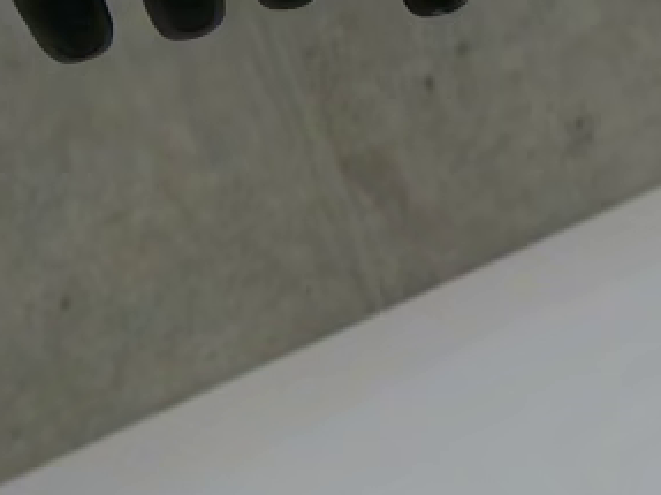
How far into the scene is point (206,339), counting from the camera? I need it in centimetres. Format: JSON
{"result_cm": 65.8}
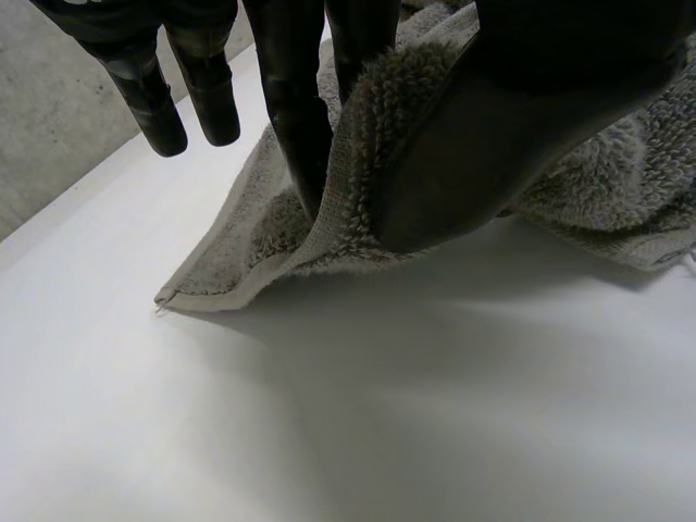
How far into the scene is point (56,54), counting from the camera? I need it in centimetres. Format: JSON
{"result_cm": 57.0}
